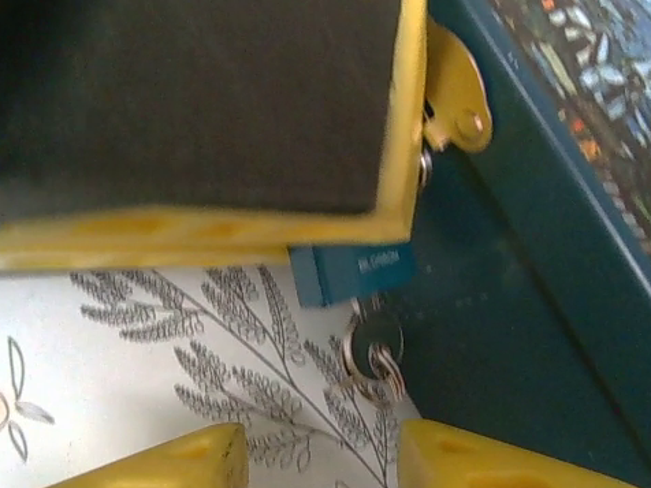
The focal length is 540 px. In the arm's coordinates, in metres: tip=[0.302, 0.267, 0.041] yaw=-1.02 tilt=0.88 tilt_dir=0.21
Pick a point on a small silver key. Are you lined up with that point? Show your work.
Small silver key: pixel (371, 349)
Spot straight below the gripper: (277, 448)
Error right in the image ≈ 0.023 m
Error up in the image ≈ 0.022 m
Image right, in the arm's axes = (cos(yaw), sin(yaw)) = (cos(-1.02), sin(-1.02)) = (0.523, -0.852)
Image up, in the arm's axes = (-sin(yaw), cos(yaw)) = (0.852, 0.523)
Move = error right × image right + error up × image up = 0.023 × (0.523, -0.852) + 0.022 × (0.852, 0.523) = (0.031, -0.008) m
New position = tip + move = (0.302, 0.267) + (0.031, -0.008) = (0.333, 0.259) m
Distance to move = √(0.031² + (-0.008)²) = 0.032 m
Lined up (within 0.02 m)? 0.032 ≥ 0.02, so no
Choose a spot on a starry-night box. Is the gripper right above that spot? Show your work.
Starry-night box: pixel (614, 107)
Spot straight below the gripper: (277, 448)
Error right in the image ≈ 0.028 m
Error up in the image ≈ 0.045 m
Image right, in the arm's axes = (cos(yaw), sin(yaw)) = (cos(-1.02), sin(-1.02)) = (0.523, -0.852)
Image up, in the arm's axes = (-sin(yaw), cos(yaw)) = (0.852, 0.523)
Move = error right × image right + error up × image up = 0.028 × (0.523, -0.852) + 0.045 × (0.852, 0.523) = (0.053, 0.000) m
New position = tip + move = (0.302, 0.267) + (0.053, 0.000) = (0.355, 0.267) m
Distance to move = √(0.053² + 0.000²) = 0.053 m
Lined up (within 0.02 m)? 0.053 ≥ 0.02, so no
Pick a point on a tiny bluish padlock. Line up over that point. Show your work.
Tiny bluish padlock: pixel (356, 274)
Spot straight below the gripper: (277, 448)
Error right in the image ≈ -0.002 m
Error up in the image ≈ 0.025 m
Image right, in the arm's axes = (cos(yaw), sin(yaw)) = (cos(-1.02), sin(-1.02)) = (0.523, -0.852)
Image up, in the arm's axes = (-sin(yaw), cos(yaw)) = (0.852, 0.523)
Move = error right × image right + error up × image up = -0.002 × (0.523, -0.852) + 0.025 × (0.852, 0.523) = (0.020, 0.015) m
New position = tip + move = (0.302, 0.267) + (0.020, 0.015) = (0.322, 0.282) m
Distance to move = √(0.020² + 0.015²) = 0.025 m
Already lined up (within 0.02 m)? 0.025 ≥ 0.02, so no
